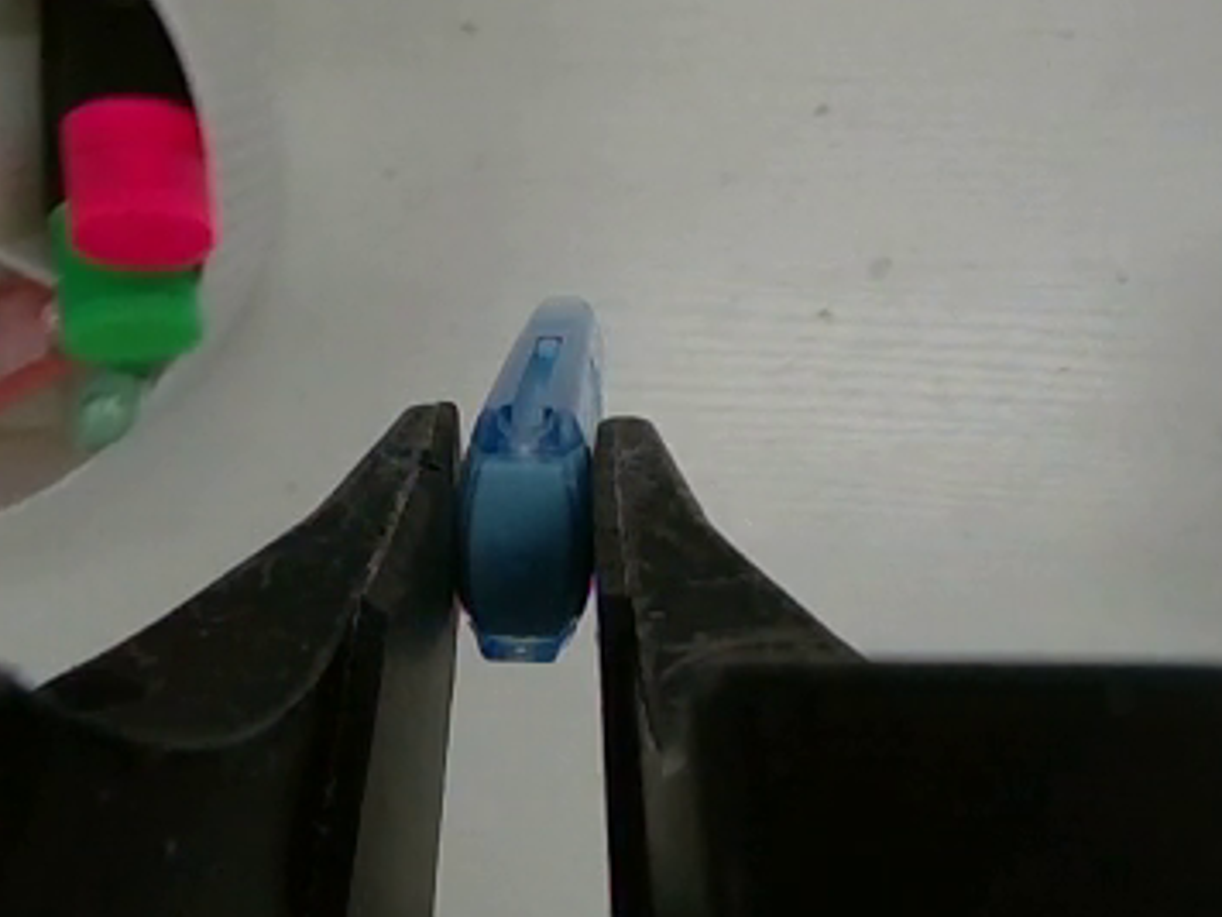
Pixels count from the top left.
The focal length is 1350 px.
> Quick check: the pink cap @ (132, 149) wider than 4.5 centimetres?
No.
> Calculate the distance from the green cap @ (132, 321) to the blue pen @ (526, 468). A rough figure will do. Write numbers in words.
Fifteen centimetres.
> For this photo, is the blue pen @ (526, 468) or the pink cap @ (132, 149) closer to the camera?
The blue pen.
